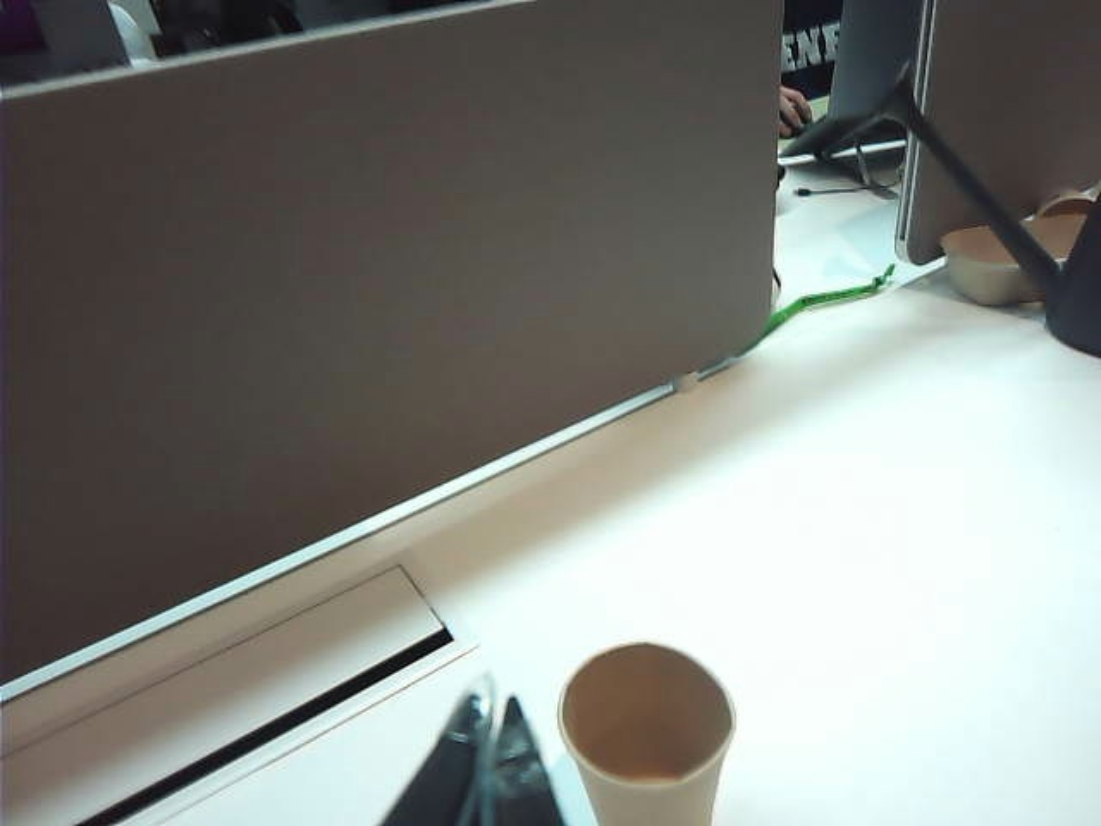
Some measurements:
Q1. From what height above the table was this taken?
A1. Around 38.5 cm.

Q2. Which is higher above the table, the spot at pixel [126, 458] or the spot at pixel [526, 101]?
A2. The spot at pixel [526, 101].

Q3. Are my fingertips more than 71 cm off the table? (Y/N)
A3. N.

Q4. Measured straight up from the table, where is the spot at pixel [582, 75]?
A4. Around 29.5 cm.

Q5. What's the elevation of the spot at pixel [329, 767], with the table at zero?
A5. Around 0.0 cm.

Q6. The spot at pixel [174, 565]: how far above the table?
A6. Around 5.8 cm.

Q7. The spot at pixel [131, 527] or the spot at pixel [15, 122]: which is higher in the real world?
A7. The spot at pixel [15, 122].

